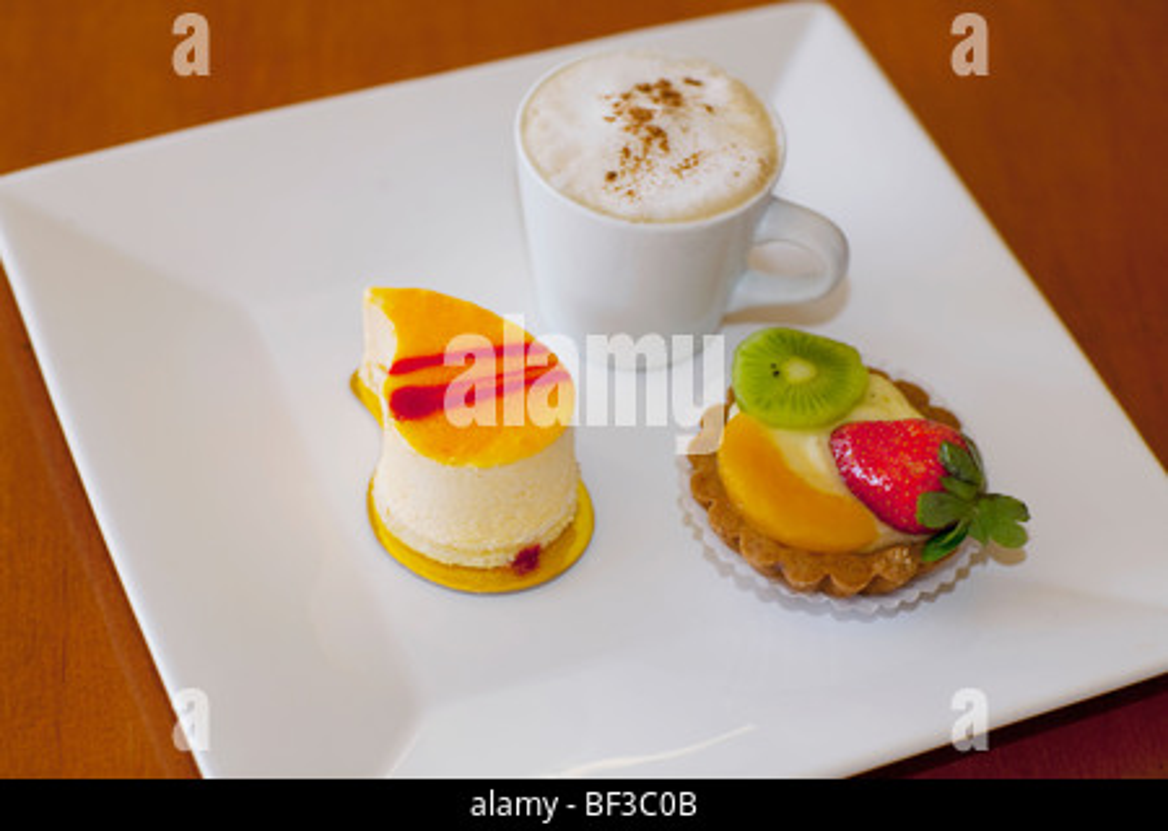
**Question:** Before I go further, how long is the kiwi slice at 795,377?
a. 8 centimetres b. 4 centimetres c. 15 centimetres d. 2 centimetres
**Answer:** b

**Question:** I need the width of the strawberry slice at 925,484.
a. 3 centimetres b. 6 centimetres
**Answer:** a

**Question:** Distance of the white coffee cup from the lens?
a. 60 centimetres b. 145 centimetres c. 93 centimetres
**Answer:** a

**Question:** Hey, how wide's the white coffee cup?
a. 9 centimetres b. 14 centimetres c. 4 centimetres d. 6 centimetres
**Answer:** a

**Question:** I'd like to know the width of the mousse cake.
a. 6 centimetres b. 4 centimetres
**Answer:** a

